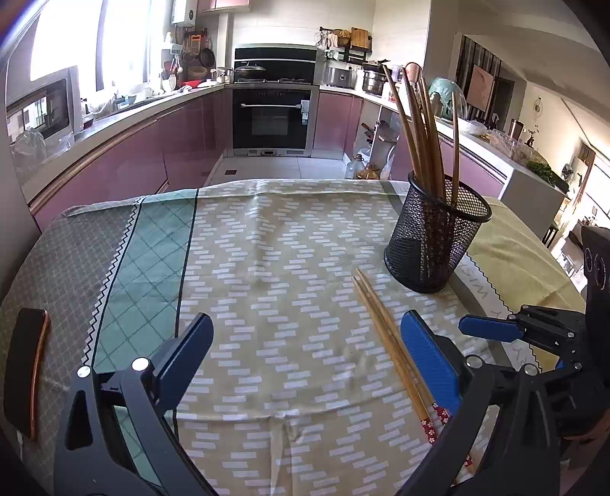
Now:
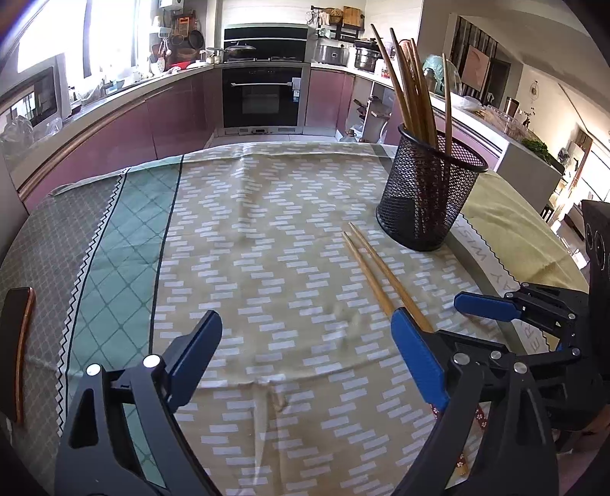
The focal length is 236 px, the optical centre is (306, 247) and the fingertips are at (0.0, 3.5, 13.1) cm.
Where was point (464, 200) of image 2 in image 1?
[468, 245]
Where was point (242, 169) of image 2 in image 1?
[256, 209]
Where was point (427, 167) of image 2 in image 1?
[434, 214]
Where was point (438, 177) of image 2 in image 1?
[444, 224]
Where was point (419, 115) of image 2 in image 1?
[427, 159]
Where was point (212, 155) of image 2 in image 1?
[226, 192]
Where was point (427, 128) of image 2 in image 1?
[435, 178]
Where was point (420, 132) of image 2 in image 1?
[428, 180]
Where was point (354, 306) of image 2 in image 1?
[362, 348]
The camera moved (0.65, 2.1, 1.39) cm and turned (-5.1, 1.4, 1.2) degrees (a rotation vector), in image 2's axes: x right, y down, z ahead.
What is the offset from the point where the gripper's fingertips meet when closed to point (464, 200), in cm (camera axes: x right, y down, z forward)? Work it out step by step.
In image 1: (468, 245)
Lens distortion: too large to triangulate
Depth by eye ≈ 17.0 cm
Right of the camera ≈ 13.9 cm
Down from the camera ≈ -4.1 cm
From the fingertips = (right, down, depth) - fingertips = (13.9, -4.1, 17.0) - (0.0, 3.5, 13.1) = (13.9, -7.6, 3.9) cm
Would the fingertips close on that exact spot? no
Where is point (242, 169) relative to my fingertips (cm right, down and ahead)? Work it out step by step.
In image 1: (256, 209)
Lens distortion: too large to triangulate
Depth by eye ≈ 25.2 cm
Right of the camera ≈ -7.3 cm
Down from the camera ≈ -8.8 cm
From the fingertips = (right, down, depth) - fingertips = (-7.3, -8.8, 25.2) - (0.0, 3.5, 13.1) = (-7.3, -12.3, 12.1) cm
Would the fingertips close on that exact spot? no
